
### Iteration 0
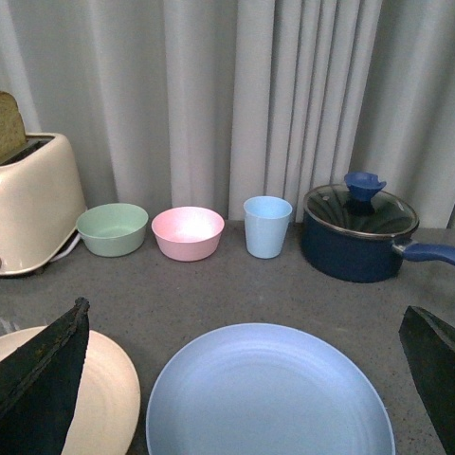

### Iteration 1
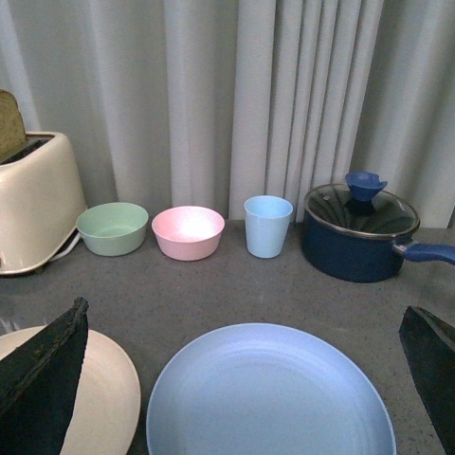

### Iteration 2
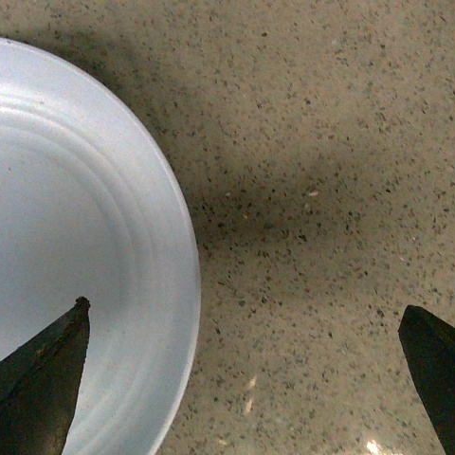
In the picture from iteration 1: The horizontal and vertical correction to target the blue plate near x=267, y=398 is 4.9 cm right and 26.4 cm down.
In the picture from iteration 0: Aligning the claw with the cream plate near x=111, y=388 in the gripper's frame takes 10.8 cm left and 25.4 cm down.
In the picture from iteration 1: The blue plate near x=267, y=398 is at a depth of 37.7 cm.
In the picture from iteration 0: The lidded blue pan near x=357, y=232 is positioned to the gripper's right.
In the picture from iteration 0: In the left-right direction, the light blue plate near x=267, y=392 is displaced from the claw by 4.9 cm right.
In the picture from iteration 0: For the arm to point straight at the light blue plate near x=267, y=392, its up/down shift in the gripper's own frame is 26.4 cm down.
